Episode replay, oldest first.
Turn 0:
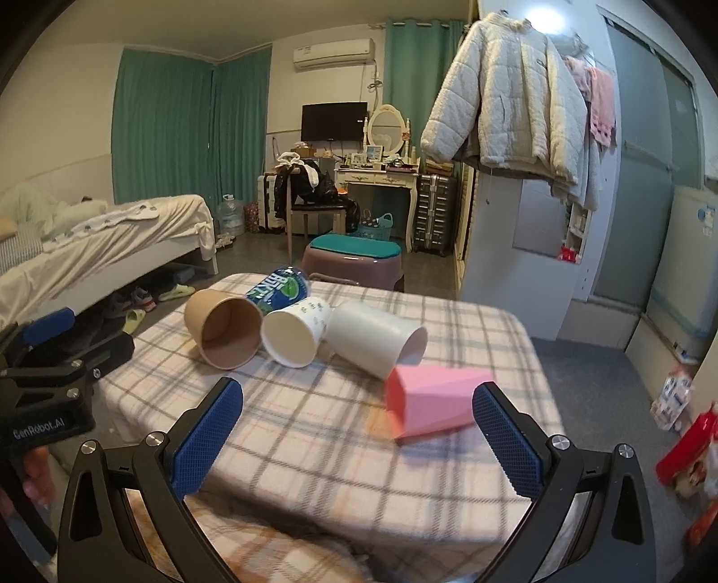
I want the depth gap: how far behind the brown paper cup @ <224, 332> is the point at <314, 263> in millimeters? 530
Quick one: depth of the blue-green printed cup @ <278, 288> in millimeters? 364
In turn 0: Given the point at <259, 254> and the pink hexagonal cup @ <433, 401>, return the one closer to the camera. pink hexagonal cup @ <433, 401>
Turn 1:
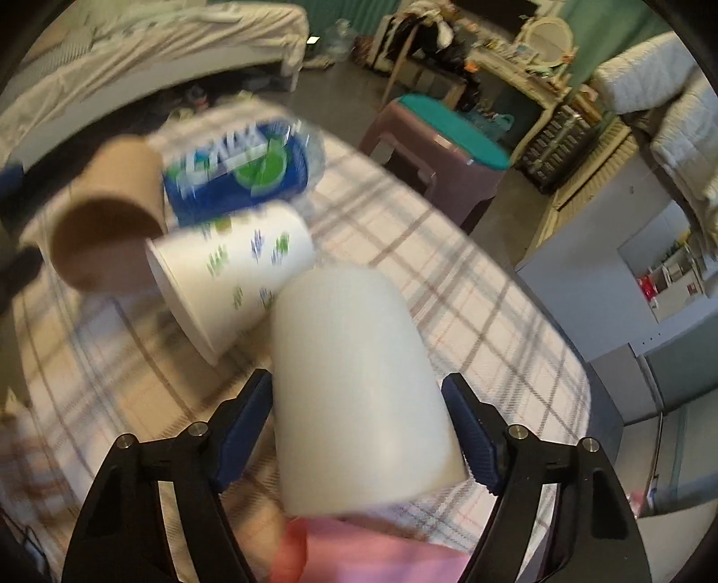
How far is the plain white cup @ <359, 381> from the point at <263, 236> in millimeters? 87
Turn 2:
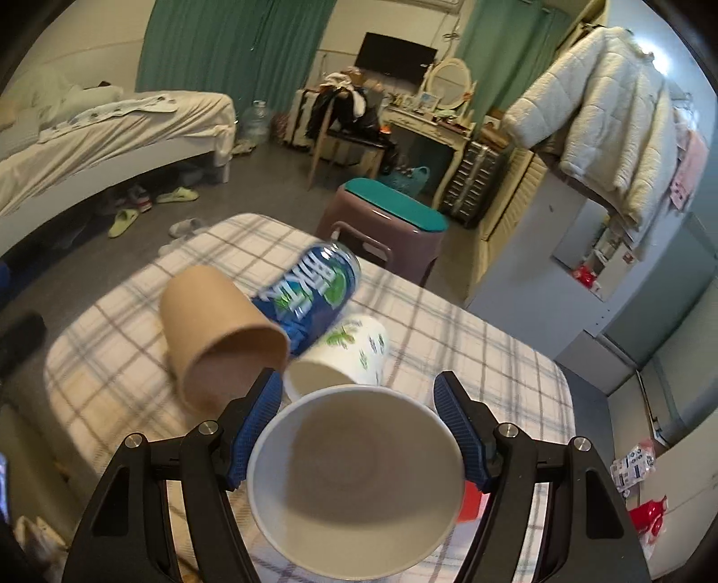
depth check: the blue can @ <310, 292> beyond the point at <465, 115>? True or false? False
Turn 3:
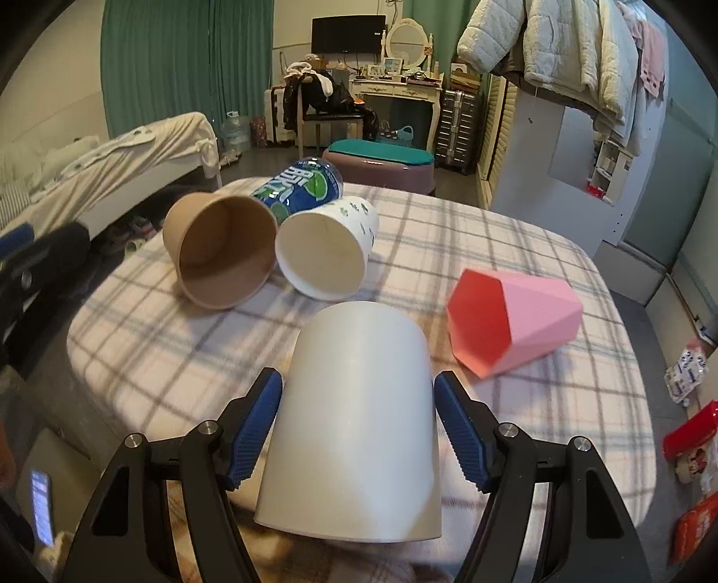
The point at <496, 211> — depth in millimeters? 1076
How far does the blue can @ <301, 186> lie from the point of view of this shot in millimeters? 234
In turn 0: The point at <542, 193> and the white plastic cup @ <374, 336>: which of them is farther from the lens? point at <542, 193>
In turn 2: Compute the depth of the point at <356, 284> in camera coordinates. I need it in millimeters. 286
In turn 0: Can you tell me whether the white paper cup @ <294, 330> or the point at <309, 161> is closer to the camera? white paper cup @ <294, 330>
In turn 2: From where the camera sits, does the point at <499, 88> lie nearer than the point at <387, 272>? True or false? False
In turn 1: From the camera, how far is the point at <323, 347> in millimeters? 100
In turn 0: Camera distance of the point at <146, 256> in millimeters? 1218
